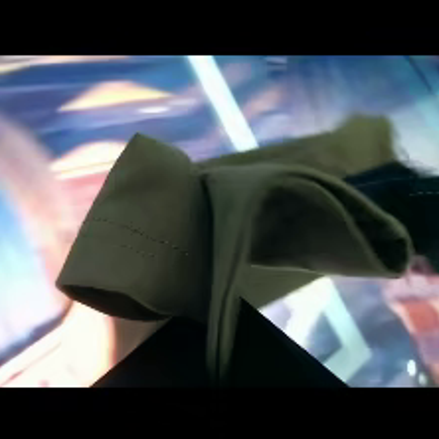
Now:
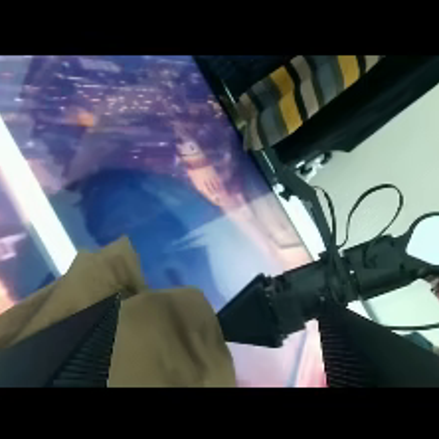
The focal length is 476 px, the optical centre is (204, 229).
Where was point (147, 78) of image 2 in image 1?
out of view
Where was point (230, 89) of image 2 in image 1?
out of view
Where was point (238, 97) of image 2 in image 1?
out of view
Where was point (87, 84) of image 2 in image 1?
out of view
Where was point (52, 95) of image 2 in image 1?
out of view
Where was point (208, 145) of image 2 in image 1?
out of view
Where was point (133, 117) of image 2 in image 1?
out of view
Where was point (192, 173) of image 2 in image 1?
out of view
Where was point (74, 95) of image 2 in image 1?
out of view
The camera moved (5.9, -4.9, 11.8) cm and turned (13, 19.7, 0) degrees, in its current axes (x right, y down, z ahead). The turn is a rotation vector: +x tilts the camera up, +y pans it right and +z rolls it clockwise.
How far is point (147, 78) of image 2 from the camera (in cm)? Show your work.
In image 1: out of view, so can't triangulate
Estimated depth: about 73.4 cm
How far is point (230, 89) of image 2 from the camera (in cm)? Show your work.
In image 1: out of view, so can't triangulate
Estimated depth: about 94.4 cm
